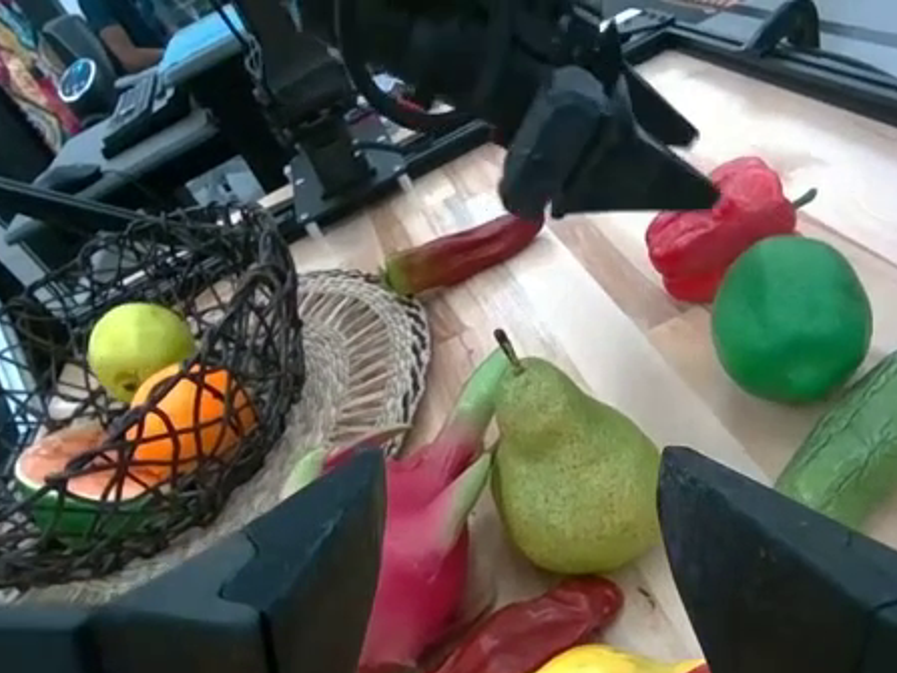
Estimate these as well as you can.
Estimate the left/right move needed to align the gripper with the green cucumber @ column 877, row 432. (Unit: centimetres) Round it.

15 centimetres right

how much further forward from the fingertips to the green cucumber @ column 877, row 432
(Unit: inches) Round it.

around 5 inches

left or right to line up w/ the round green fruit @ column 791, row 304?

right

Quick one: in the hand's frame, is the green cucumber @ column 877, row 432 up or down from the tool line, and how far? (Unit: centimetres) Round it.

5 centimetres down

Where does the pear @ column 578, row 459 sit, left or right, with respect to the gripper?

right

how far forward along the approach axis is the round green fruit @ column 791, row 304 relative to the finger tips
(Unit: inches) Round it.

around 7 inches

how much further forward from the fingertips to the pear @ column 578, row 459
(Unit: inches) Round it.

around 5 inches

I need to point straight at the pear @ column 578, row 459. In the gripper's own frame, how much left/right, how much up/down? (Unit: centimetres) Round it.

3 centimetres right; 7 centimetres down

